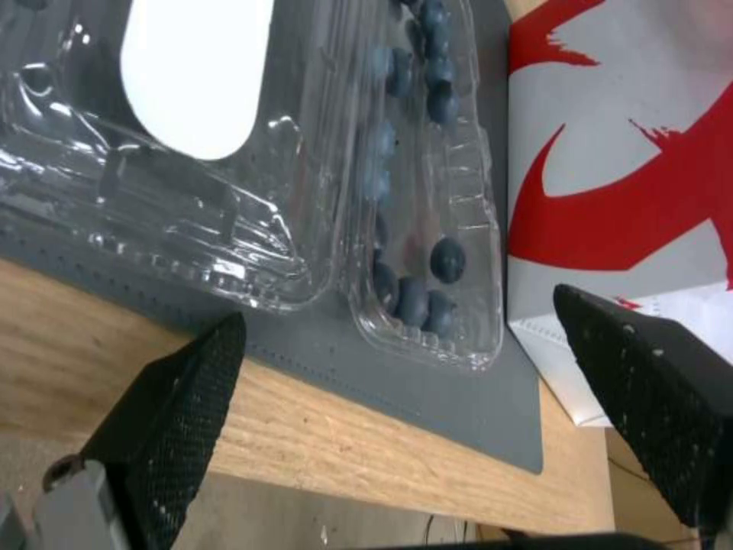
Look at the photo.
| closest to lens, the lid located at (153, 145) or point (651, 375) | point (651, 375) |
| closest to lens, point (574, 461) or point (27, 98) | point (27, 98) |
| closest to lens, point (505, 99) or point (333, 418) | point (333, 418) |
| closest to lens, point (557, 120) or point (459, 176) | point (459, 176) |
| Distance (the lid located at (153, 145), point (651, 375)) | 0.130 meters |
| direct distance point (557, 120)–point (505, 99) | 0.079 meters |
